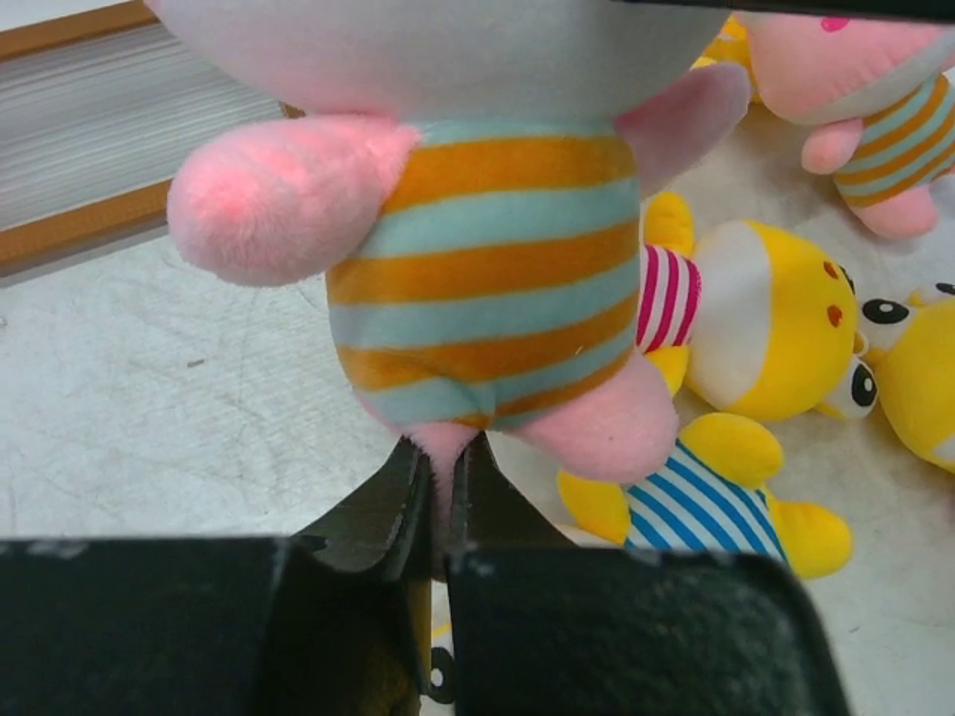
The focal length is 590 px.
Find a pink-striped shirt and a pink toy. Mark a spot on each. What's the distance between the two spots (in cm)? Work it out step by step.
Pink-striped shirt: pixel (672, 284), depth: about 31.3 cm
Pink toy: pixel (857, 81), depth: about 32.9 cm
Offset across the image: about 16.2 cm
Depth offset = 32.9 - 31.3 = 1.6 cm
Distance = sqrt(offset across the image^2 + depth offset^2) = sqrt(16.2^2 + 1.6^2) = 16.3 cm
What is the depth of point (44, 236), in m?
0.356
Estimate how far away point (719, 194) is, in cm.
42.1
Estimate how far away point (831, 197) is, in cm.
42.5
